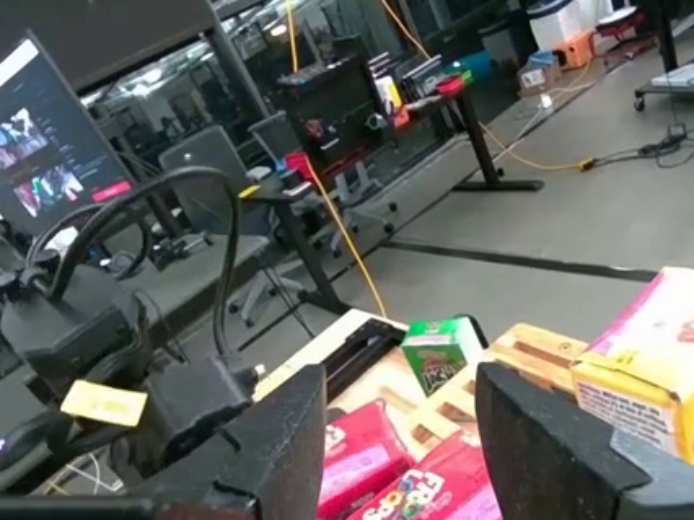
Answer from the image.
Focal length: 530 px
- Looking down the gripper's axis, how far ahead of the tips is the yellow box located at (681, 374)?
1. 5.6 cm
2. 3.0 cm
- 1
- Is the yellow box located at (681, 374) located on the left relative to the gripper in this image?
1. Yes
2. No
- 2
